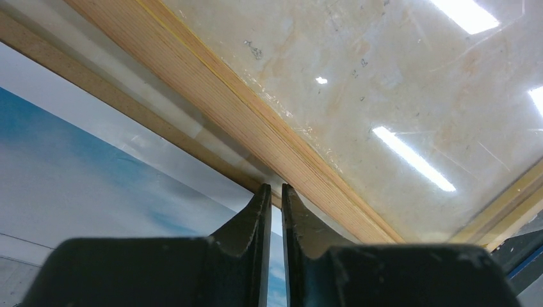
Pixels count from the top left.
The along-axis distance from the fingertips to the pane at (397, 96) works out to forty-five millimetres.
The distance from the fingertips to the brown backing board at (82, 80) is ninety-nine millimetres.
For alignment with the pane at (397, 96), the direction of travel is right.
